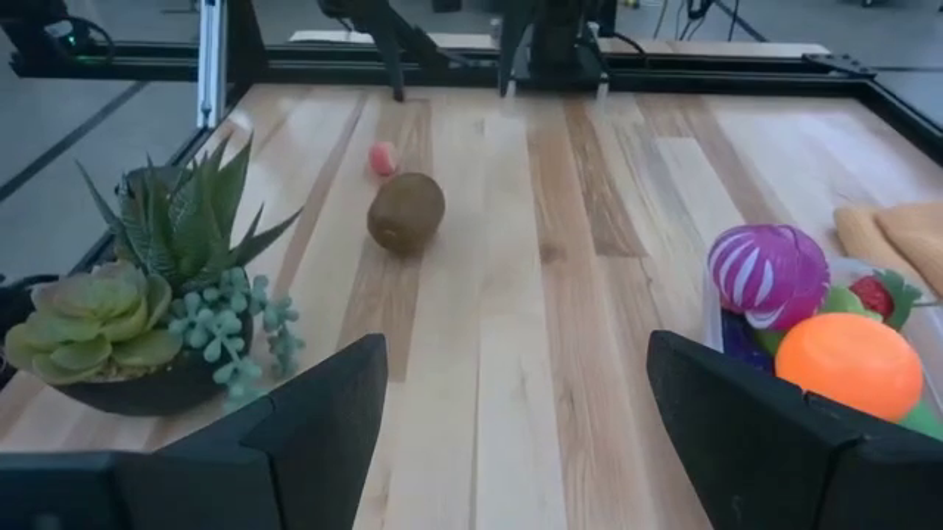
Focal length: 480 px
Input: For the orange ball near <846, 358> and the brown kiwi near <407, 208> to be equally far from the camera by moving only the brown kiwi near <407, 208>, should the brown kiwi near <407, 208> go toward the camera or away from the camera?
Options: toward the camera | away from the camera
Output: toward the camera
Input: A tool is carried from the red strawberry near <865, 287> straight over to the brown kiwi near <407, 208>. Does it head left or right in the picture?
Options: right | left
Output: left
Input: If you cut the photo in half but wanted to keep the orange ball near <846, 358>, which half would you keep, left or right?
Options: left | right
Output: right
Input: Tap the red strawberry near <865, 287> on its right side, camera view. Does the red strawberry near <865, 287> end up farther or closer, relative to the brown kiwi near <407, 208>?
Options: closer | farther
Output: closer
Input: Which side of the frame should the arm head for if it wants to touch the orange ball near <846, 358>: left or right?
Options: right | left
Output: right
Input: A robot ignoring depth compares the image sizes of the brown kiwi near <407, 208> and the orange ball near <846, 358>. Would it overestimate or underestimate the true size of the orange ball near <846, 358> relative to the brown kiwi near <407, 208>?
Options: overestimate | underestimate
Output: overestimate
